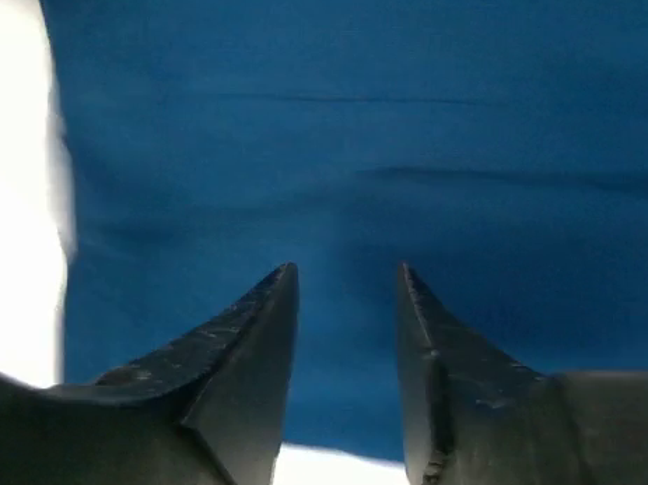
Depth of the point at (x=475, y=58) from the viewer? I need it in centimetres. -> 14.7 cm.
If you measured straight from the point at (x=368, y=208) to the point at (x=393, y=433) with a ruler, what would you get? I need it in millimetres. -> It comes to 80 mm.
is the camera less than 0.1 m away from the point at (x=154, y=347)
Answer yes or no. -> No
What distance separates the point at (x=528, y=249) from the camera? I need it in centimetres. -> Estimated at 15.6 cm.
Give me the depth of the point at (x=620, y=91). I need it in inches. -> 5.5 in or so.
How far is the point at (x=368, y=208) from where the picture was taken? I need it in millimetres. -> I'd say 165 mm.
